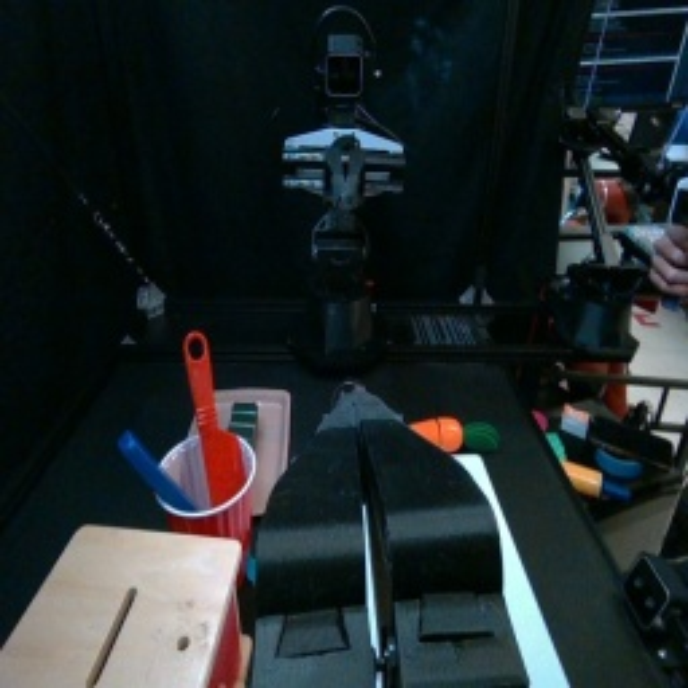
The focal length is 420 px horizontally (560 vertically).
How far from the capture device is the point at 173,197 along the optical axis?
875 mm

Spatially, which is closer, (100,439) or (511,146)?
(100,439)

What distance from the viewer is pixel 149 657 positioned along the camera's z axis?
272 millimetres

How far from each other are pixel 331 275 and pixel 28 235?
451mm

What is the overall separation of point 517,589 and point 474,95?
0.690m

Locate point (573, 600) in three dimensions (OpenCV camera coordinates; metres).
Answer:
(0.226, 0.190, 0.406)

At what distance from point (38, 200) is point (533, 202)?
0.889 meters

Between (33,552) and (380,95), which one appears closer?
(33,552)

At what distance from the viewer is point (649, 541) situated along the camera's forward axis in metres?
0.753

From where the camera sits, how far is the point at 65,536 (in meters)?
0.489

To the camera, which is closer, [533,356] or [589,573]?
[589,573]

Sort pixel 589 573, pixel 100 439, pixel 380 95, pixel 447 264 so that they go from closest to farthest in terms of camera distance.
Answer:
pixel 589 573 → pixel 100 439 → pixel 380 95 → pixel 447 264

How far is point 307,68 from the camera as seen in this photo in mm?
793

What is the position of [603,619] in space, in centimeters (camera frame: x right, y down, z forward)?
(24.5, 19.6, 39.0)

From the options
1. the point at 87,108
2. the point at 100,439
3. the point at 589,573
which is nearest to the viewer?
the point at 589,573

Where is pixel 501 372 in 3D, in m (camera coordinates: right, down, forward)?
(0.277, 0.036, 0.736)

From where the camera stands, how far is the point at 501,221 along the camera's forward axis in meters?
0.903

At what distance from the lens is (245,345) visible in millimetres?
815

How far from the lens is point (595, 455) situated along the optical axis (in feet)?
2.567

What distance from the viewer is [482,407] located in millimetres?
658

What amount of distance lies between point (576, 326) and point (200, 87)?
79.9 cm

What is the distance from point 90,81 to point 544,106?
0.843 metres

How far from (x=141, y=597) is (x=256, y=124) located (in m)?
0.707
